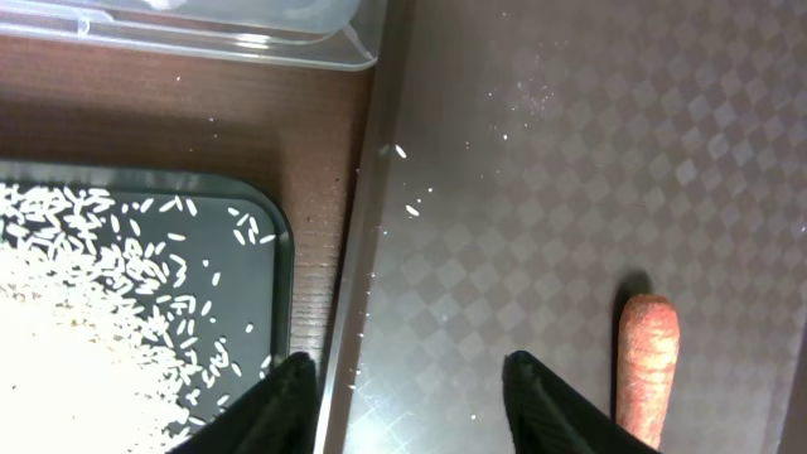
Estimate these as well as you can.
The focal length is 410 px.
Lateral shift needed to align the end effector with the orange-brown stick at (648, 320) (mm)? Best guess: 123 mm to the right.
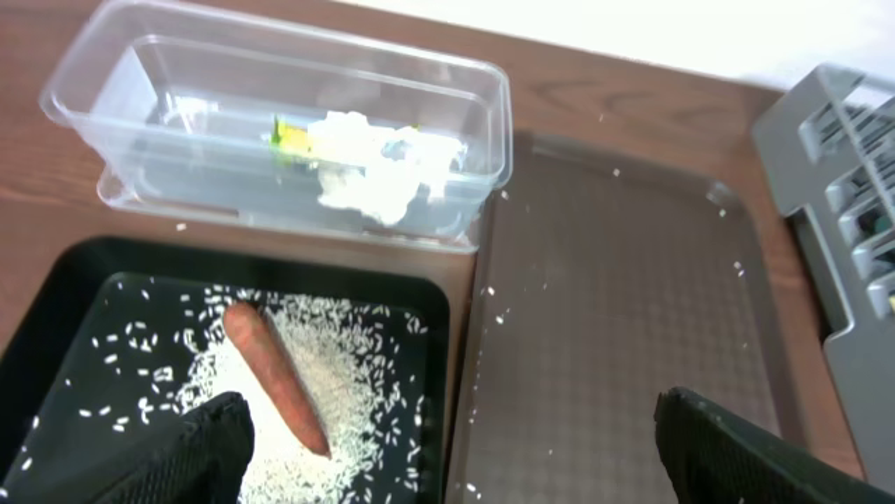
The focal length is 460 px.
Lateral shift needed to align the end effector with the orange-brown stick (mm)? Best guess: 131 mm to the left.
